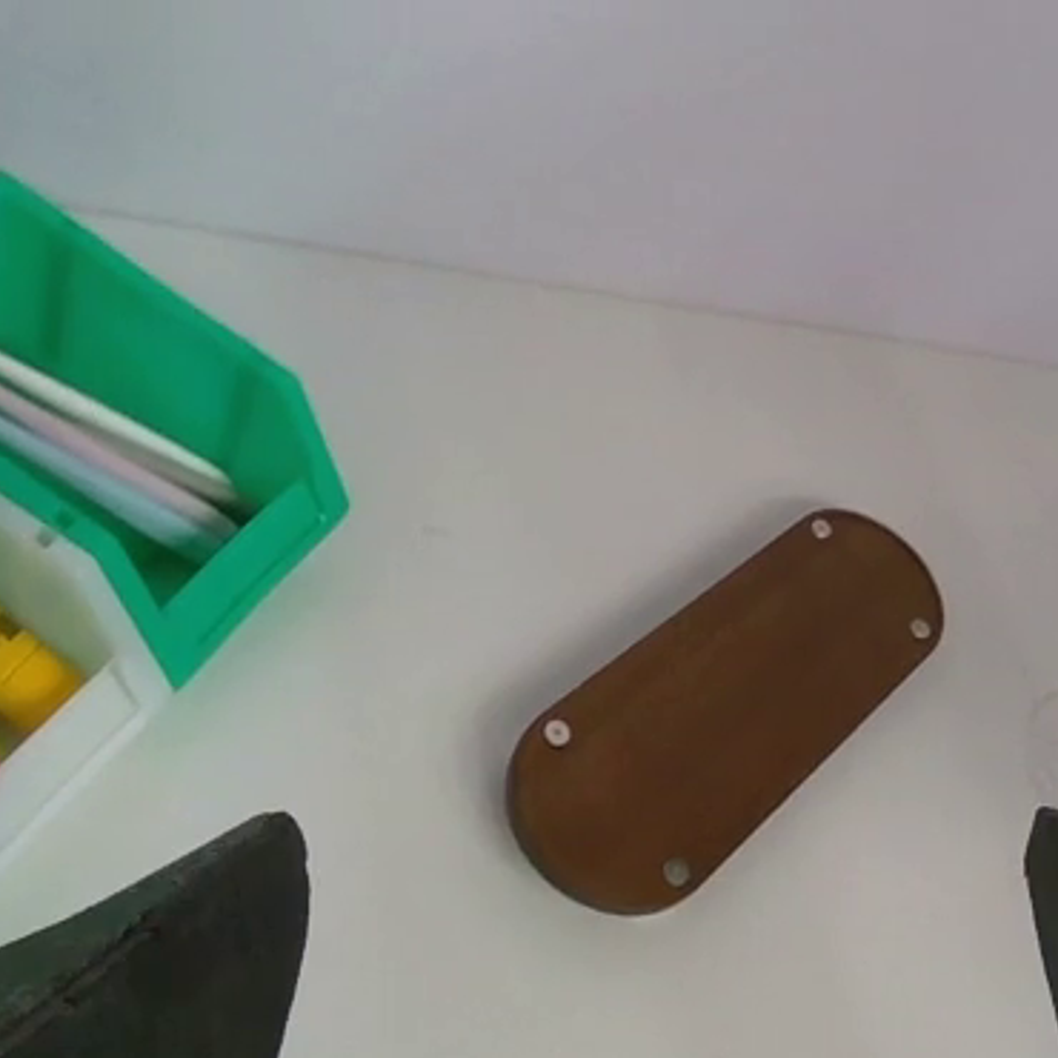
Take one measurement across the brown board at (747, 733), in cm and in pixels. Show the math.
Physical size ≈ 9.9 cm
Opposite edges: (650, 636), (800, 786)
Apparent size = √((800 − 650)² + (786 − 636)²) = 212 px
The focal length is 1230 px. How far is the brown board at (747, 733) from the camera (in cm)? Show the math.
Depth = focal length × physical size ÷ apparent size = 1230 × 9.9 ÷ 212 = 57.4 cm
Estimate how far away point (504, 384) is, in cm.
65.2
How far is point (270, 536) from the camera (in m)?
0.500
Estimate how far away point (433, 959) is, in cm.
48.4
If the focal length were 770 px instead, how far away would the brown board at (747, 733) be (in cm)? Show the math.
Depth = focal length × physical size ÷ apparent size = 770 × 9.9 ÷ 212 = 36.0 cm
